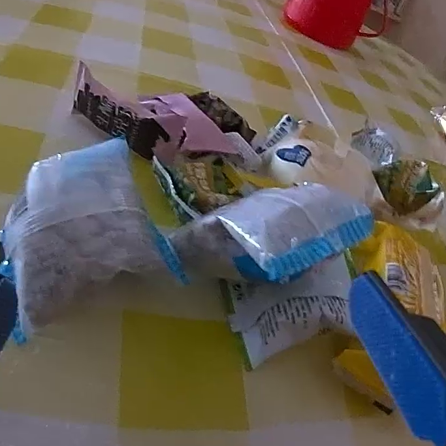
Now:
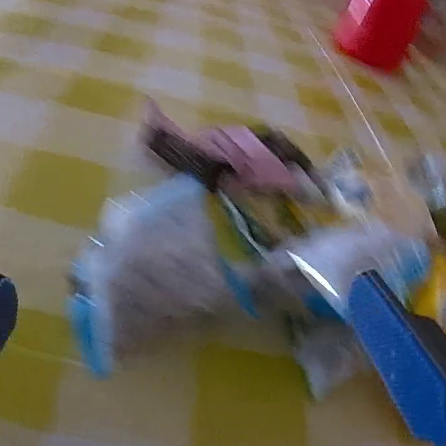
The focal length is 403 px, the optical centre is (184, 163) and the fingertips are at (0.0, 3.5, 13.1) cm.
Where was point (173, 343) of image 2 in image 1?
[95, 307]
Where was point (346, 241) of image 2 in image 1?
[284, 206]
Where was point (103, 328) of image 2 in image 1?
[22, 293]
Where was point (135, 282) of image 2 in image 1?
[57, 246]
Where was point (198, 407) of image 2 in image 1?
[124, 377]
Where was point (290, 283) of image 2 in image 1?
[222, 247]
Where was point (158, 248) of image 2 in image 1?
[81, 211]
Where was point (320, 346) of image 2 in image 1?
[256, 312]
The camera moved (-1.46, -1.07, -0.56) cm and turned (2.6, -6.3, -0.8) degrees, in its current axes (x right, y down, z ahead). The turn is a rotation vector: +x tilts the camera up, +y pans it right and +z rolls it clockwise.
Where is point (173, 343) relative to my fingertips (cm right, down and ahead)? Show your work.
In image 1: (95, 307)
Lens distortion: too large to triangulate
Depth by eye ≈ 17.6 cm
Right of the camera ≈ -0.5 cm
Down from the camera ≈ 8.4 cm
From the fingertips = (right, down, depth) - fingertips = (-0.5, 8.4, 17.6) - (0.0, 3.5, 13.1) = (-0.5, 4.9, 4.5) cm
Would closing now pinch that exact spot? no
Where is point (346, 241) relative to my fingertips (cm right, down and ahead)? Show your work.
In image 1: (284, 206)
Lens distortion: too large to triangulate
Depth by eye ≈ 17.3 cm
Right of the camera ≈ 7.5 cm
Down from the camera ≈ 3.6 cm
From the fingertips = (right, down, depth) - fingertips = (7.5, 3.6, 17.3) - (0.0, 3.5, 13.1) = (7.5, 0.1, 4.2) cm
Would closing now pinch that exact spot? no
